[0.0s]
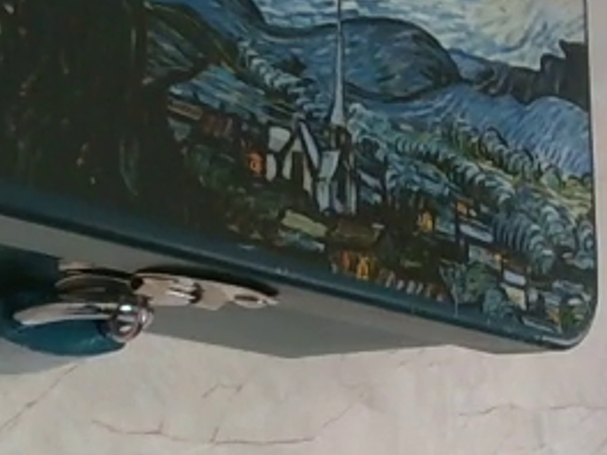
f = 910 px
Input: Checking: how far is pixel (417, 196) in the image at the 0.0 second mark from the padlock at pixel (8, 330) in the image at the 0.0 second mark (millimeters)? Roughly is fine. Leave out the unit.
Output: 69
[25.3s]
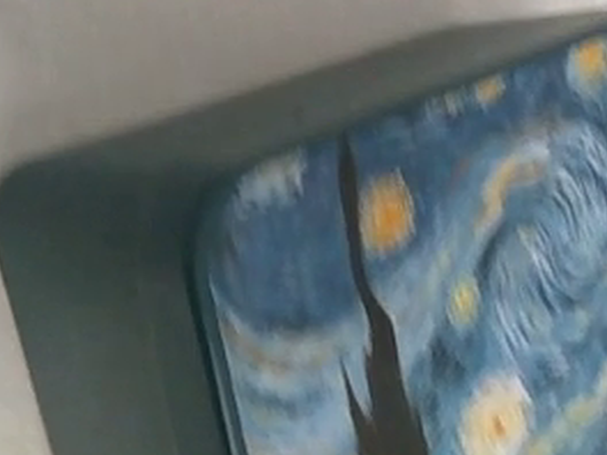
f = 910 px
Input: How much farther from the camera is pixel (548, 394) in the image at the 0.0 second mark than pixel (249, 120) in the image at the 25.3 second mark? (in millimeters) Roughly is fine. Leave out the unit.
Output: 128
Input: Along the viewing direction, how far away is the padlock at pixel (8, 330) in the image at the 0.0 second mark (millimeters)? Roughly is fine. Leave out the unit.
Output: 145
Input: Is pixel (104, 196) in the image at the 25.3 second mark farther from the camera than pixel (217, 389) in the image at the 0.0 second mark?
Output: no
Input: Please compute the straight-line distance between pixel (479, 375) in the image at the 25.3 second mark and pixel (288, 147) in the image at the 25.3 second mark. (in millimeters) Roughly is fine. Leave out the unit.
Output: 65
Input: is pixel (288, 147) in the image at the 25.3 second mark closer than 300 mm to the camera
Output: yes
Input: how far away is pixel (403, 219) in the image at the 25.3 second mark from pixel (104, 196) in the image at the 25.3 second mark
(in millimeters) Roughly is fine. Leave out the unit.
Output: 50
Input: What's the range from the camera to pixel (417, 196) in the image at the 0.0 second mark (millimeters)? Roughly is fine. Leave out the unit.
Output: 144
